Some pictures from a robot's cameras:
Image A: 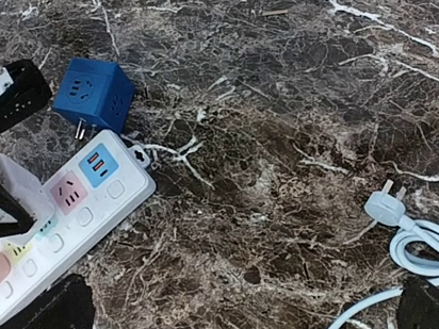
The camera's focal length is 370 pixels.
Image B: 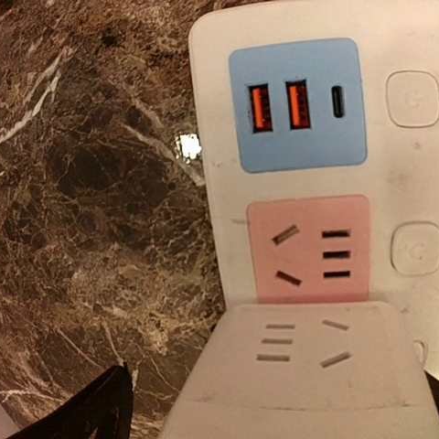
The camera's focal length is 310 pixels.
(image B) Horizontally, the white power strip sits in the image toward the right.
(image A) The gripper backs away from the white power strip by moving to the right.
